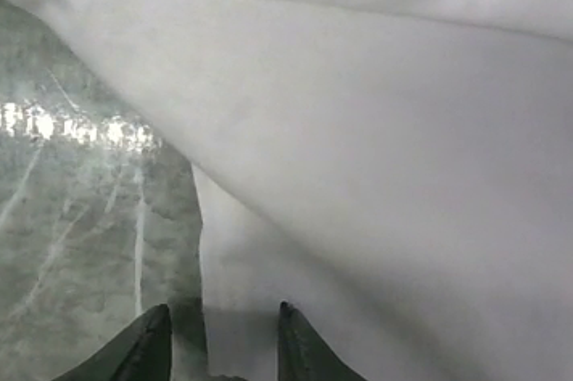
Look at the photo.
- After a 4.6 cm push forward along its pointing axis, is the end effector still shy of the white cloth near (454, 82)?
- no
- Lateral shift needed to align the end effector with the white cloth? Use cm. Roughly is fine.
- right 5 cm
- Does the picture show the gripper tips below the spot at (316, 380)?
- no
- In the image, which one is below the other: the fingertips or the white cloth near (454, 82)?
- the fingertips
